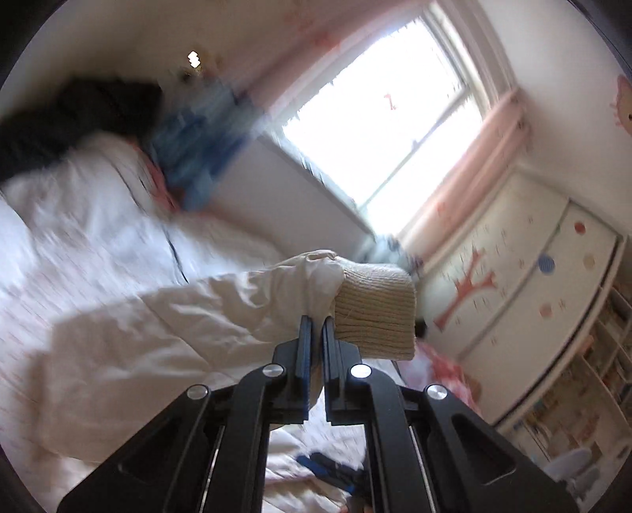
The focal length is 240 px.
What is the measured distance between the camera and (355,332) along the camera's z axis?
0.414 ft

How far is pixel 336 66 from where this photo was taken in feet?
2.93

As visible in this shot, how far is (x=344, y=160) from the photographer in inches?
47.93

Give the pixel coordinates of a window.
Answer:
[387, 130]

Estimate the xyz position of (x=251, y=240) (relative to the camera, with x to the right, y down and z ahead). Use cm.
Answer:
(-26.2, -10.1, 96.1)

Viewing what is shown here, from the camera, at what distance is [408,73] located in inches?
41.06

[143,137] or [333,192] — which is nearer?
[143,137]

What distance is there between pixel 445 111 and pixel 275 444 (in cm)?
182.0

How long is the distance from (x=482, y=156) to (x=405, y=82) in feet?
2.14

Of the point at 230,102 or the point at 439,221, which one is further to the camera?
the point at 439,221

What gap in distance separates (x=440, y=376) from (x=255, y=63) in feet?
5.03

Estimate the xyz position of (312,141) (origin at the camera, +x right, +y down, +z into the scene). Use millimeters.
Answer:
(-18, -624, 1116)

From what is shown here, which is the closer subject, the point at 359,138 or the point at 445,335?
the point at 359,138

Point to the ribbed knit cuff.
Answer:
(375, 311)

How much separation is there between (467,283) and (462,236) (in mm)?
364

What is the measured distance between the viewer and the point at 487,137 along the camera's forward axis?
109.3 cm

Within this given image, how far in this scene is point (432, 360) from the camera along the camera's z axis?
41.18 inches

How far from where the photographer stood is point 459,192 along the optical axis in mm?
1241

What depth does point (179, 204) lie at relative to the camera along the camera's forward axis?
2.468 feet

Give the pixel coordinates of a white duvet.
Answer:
(79,220)
